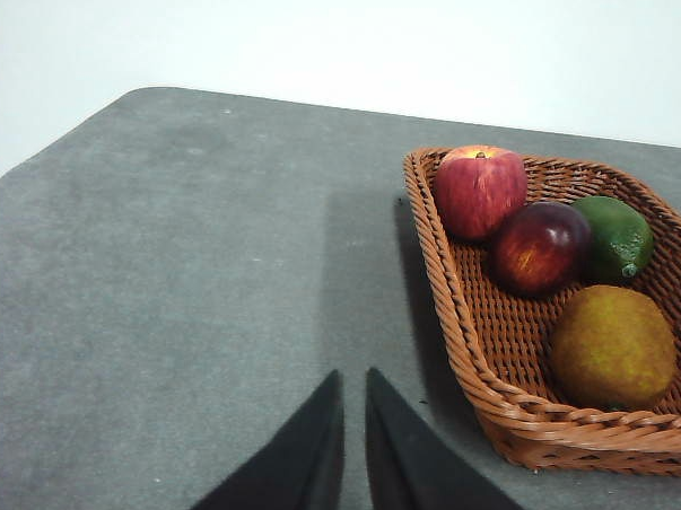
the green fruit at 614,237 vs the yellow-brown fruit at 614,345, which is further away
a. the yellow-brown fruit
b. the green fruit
b
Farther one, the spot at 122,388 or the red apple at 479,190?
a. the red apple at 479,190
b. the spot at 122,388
a
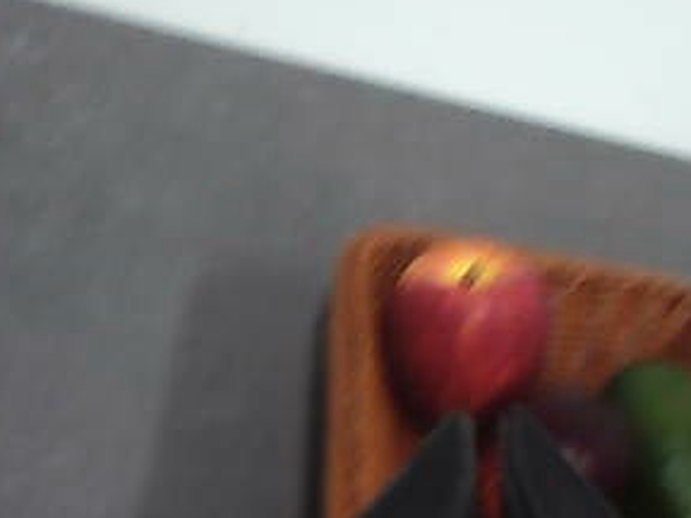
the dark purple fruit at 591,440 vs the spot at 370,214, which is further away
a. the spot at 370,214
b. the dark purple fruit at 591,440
a
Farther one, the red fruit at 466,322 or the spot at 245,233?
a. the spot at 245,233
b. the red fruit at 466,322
a
